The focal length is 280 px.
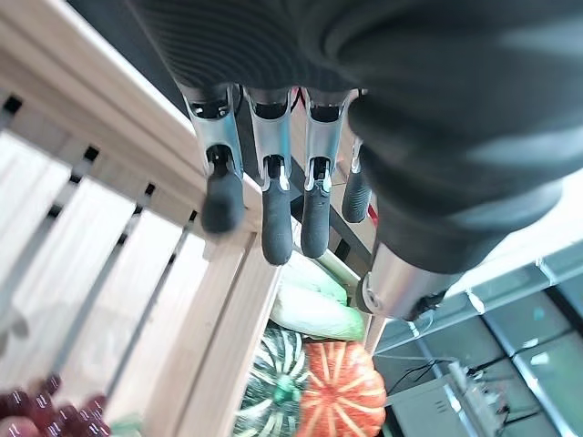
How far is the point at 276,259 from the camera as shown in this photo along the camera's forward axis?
0.152 m

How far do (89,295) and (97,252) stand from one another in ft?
0.166

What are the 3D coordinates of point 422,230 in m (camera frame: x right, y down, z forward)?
(0.030, -0.001, 0.070)

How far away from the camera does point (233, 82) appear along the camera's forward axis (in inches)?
2.98

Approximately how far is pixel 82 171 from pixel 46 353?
0.660 feet

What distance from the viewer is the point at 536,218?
56 millimetres

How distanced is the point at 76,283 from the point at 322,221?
0.317m

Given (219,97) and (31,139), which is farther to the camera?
(31,139)

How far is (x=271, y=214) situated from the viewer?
15.2cm

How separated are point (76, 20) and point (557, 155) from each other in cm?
24.4

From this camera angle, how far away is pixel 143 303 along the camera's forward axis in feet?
1.272

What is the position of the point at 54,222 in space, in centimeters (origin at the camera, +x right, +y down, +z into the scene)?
(-25.3, -1.5, 29.9)

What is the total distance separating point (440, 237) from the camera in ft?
0.221

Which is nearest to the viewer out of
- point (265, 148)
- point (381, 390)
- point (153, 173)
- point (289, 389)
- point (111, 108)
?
point (265, 148)

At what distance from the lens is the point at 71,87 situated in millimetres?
246

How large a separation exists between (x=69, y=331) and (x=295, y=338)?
0.304 m

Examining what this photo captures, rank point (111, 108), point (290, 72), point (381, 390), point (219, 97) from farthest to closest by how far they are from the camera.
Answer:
point (381, 390), point (111, 108), point (219, 97), point (290, 72)

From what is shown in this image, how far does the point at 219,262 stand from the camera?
1.482ft

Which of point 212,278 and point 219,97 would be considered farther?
point 212,278

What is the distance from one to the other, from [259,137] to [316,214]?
4.8 centimetres

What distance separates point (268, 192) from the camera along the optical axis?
149 mm

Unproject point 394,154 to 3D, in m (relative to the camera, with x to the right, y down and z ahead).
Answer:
(0.021, -0.018, 0.061)

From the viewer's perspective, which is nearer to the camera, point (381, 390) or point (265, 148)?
point (265, 148)
